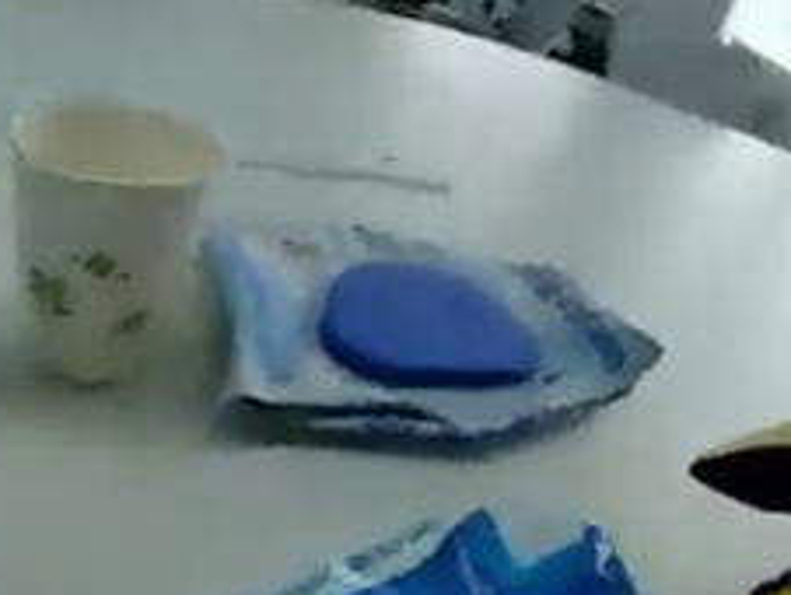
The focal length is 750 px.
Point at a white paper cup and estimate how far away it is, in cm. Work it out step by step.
Position in the image: (127, 159)
Endpoints: (15, 213), (188, 269)
Size in pixels = √((188 - 15)² + (269 - 213)²) = 182 px
Real size ≈ 6.1 cm
Distance = focal length · real size / size in pixels = 750 · 6.1 / 182 = 25.1 cm
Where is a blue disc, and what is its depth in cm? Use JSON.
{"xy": [400, 323], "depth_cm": 29.3}
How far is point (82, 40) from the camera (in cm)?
50.1
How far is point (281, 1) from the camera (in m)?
0.70
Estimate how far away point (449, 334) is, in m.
0.30
